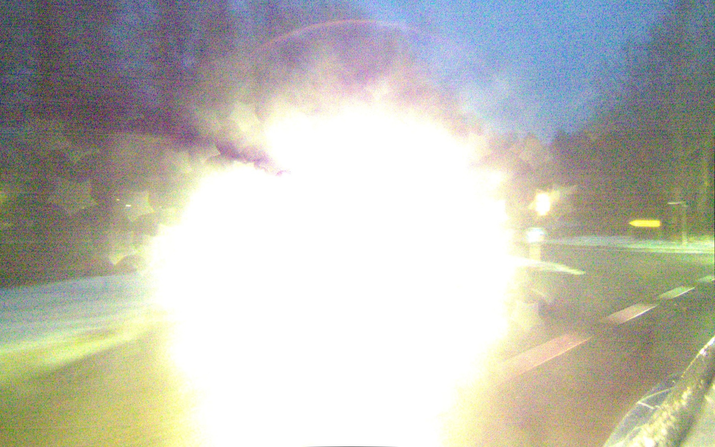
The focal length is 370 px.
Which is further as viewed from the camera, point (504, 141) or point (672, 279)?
point (504, 141)

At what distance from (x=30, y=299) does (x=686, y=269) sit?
1606 centimetres

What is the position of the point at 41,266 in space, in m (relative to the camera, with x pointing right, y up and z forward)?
(-9.59, -1.41, 11.41)

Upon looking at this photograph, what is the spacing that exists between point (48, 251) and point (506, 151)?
60.2 m

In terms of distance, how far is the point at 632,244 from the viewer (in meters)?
20.8

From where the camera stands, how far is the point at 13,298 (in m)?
5.99

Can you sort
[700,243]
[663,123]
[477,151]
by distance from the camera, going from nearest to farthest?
1. [700,243]
2. [663,123]
3. [477,151]

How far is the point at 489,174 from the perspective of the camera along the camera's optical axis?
52108mm

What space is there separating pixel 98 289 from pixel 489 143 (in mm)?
54694

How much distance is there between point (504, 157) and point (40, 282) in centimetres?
5480

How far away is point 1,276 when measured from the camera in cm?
993

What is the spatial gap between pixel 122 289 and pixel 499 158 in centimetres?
5276

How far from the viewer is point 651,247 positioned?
20235 millimetres

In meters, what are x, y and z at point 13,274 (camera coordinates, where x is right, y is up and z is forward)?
(-9.41, -1.47, 10.25)

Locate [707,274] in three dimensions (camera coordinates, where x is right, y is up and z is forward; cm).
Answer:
(972, -147, 1014)

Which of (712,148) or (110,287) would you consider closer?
(110,287)

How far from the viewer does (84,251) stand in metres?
13.4

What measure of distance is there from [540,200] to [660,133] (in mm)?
12828

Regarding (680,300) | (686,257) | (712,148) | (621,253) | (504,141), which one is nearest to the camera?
(680,300)

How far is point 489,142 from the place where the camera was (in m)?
54.1

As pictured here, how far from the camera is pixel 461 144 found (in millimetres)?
39223

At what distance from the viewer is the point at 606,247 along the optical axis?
21.1 m

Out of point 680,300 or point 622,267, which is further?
point 622,267
